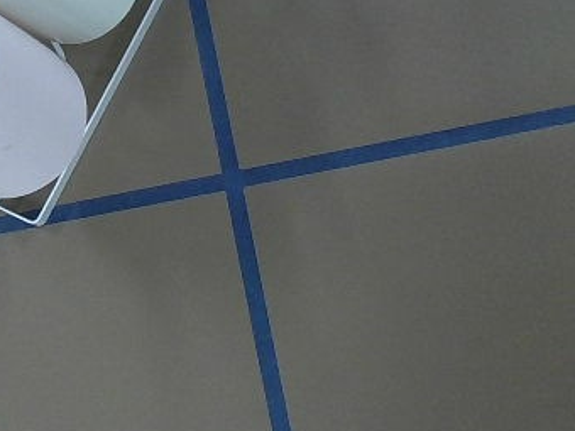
**I want to know how far the surface at (153, 173) is from the surface at (180, 254). No need to be exact. Answer in a sentence.**
A string stretched from the surface at (153, 173) to the surface at (180, 254) would measure 0.05 m.

**Estimate the camera's range to the surface at (87, 342). No need to be exact. Answer in a sentence.**
The surface at (87, 342) is at a depth of 0.42 m.

**Say the depth of the surface at (153, 173). No need to be exact. Answer in a sentence.**
In camera coordinates, the surface at (153, 173) has a depth of 0.44 m.

**Give me the range from the camera to the surface at (180, 254). No need to be exact. Answer in a sentence.**
In camera coordinates, the surface at (180, 254) has a depth of 0.43 m.

